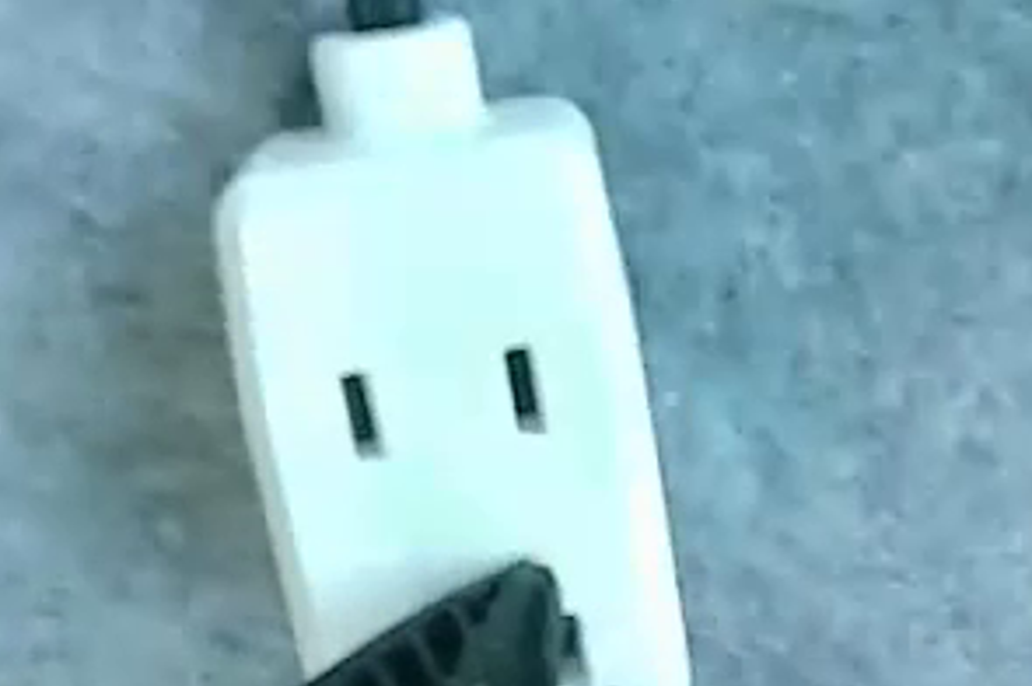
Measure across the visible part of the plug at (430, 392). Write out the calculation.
Physical size ≈ 3.1 cm
Edge pixels: (246, 423), (636, 358)
Apparent size = √((636 − 246)² + (423 − 358)²) = 395 px
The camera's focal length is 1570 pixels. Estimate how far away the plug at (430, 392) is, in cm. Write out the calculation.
Depth = focal length × physical size ÷ apparent size = 1570 × 3.1 ÷ 395 = 12.3 cm
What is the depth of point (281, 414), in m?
0.12
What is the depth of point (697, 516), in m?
0.13
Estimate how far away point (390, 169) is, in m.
0.12
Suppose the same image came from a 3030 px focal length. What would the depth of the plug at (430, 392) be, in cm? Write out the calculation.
Depth = focal length × physical size ÷ apparent size = 3030 × 3.1 ÷ 395 = 23.8 cm
